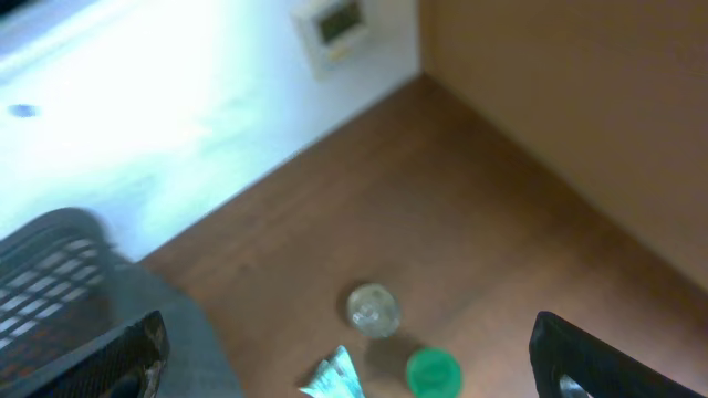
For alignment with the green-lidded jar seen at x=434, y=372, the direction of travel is right.
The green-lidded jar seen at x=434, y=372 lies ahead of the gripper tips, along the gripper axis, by 23.6 centimetres.
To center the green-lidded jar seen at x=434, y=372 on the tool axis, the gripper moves 10.0 centimetres right and 30.1 centimetres down.
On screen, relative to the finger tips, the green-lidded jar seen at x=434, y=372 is lower.
